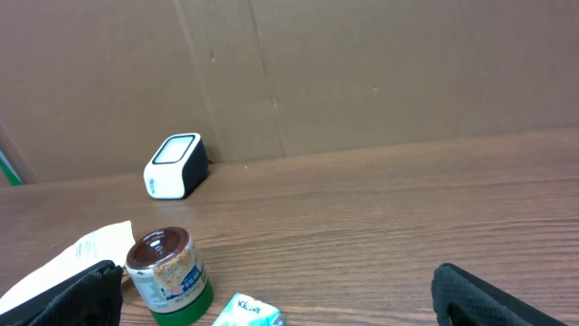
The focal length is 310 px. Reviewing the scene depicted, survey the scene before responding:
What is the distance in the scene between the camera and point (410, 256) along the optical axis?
343mm

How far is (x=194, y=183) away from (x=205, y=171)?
45 millimetres

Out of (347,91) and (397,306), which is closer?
(397,306)

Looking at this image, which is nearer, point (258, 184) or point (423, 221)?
point (423, 221)

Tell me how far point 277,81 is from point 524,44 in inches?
16.18

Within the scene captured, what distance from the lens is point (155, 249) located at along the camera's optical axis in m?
0.303

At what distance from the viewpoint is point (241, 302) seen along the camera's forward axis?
0.295m

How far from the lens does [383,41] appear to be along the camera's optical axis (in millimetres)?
531

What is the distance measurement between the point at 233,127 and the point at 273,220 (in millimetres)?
278

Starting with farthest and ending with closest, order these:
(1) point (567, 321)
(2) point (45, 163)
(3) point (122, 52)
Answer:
(2) point (45, 163) > (3) point (122, 52) > (1) point (567, 321)

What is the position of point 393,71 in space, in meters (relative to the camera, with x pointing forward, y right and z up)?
(0.548, 0.183, 0.162)

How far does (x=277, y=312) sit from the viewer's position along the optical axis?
0.284m

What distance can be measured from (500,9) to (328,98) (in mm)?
297

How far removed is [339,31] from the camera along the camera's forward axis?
53.7cm

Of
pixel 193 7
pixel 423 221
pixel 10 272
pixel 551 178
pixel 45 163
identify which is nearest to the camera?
pixel 423 221

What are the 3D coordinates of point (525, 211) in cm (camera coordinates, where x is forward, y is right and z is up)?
(36.9, 28.1, -5.8)

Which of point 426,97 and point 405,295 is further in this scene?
point 426,97

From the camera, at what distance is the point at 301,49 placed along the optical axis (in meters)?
0.564

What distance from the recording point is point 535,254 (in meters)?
0.312

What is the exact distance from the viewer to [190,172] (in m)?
0.587

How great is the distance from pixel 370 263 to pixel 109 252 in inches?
12.16

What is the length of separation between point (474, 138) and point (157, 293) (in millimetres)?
562

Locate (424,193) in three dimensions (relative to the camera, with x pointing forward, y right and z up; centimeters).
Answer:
(44.4, 19.2, -4.4)
